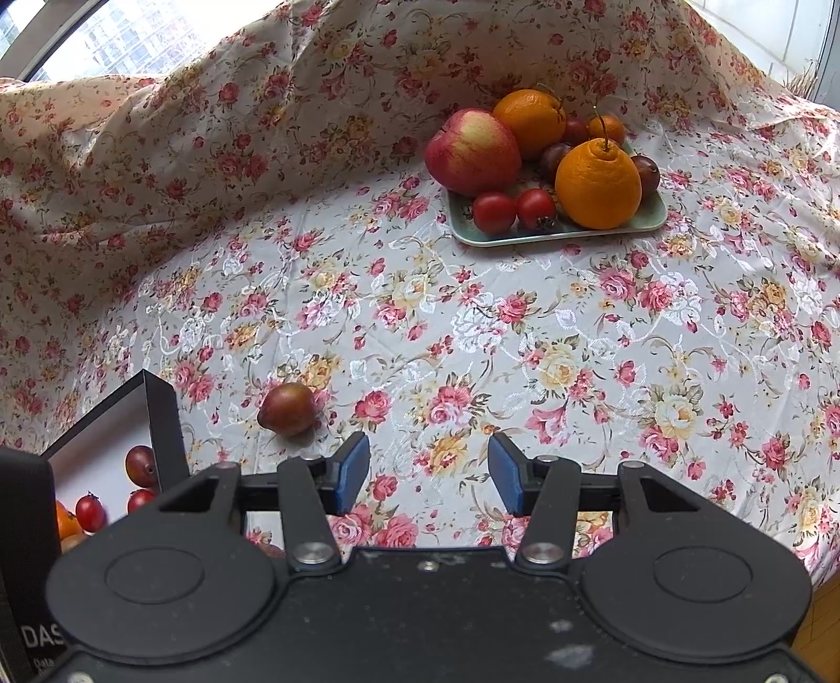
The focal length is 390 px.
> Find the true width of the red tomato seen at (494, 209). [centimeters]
3.3 cm
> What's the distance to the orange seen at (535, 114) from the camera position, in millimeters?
275 mm
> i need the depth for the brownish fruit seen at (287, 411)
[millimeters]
235 mm
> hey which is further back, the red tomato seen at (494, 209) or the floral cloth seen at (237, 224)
the floral cloth
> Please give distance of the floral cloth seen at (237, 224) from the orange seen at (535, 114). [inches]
12.6 in
